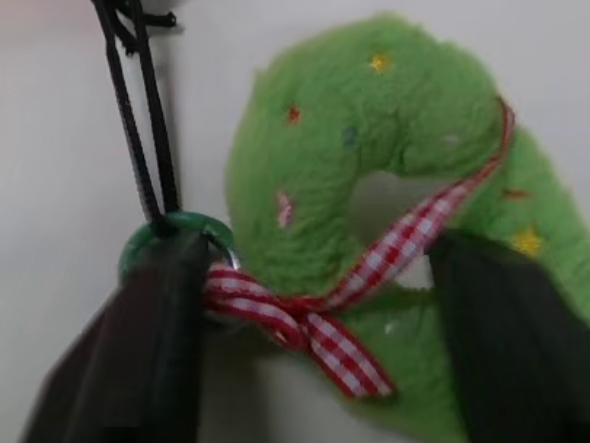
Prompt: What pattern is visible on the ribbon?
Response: Red and white gingham check

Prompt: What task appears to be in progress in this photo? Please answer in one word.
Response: Grasping

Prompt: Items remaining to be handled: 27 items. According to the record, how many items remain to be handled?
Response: 27 items

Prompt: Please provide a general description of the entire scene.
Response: A fuzzy green item with a hole through it and small colourful embroidered marks lies on a pale surface, with a red and white checked ribbon tied to it. To the left, a black cord is looped around a green ring. Two dark, blurred gripper fingers extend into view from the lower part of the image.

Prompt: Report the depth difference of pixel column 160, row 9 with respect to pixel column 491, row 287.
Response: 2.0 in

